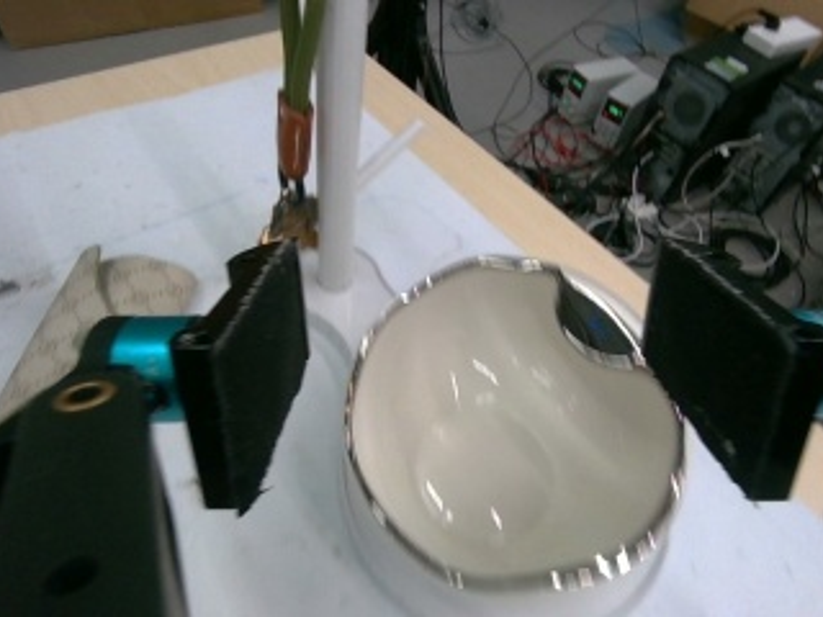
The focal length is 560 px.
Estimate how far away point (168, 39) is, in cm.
167.7
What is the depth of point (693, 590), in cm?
26.4
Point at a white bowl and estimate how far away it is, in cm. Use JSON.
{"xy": [513, 428], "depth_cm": 26.6}
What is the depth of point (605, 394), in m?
0.220
